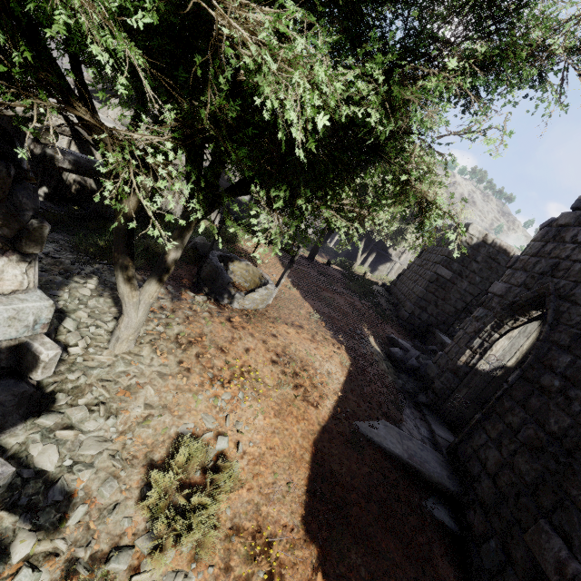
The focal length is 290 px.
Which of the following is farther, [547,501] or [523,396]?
[523,396]

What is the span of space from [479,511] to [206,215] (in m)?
6.47

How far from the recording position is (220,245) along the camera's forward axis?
2252 mm

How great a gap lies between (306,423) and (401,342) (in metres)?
6.74

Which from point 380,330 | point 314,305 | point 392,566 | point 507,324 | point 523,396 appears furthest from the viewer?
point 380,330

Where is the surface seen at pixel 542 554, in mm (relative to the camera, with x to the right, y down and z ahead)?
(3245, 3397, 3742)

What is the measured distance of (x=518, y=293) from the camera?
23.1ft

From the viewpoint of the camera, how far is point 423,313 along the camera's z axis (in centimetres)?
1325

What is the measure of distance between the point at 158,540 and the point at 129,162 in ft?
11.0

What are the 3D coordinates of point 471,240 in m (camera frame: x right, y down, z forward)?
(7.70, -2.14, 12.35)

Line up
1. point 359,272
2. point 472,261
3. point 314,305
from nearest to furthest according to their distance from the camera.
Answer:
1. point 314,305
2. point 472,261
3. point 359,272

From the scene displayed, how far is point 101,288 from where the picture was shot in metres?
5.27

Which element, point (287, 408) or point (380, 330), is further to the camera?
point (380, 330)

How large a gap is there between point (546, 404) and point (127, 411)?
646cm

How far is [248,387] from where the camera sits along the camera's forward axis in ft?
16.1

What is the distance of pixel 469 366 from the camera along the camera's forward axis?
7.53 meters

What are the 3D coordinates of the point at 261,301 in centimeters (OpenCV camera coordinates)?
(-72, 29, 736)

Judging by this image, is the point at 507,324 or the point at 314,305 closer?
the point at 507,324

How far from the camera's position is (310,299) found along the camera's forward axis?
33.4ft

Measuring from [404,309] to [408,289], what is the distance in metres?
1.84

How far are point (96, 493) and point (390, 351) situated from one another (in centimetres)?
862

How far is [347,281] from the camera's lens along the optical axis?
14008 millimetres

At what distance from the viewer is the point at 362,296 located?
13.9 metres
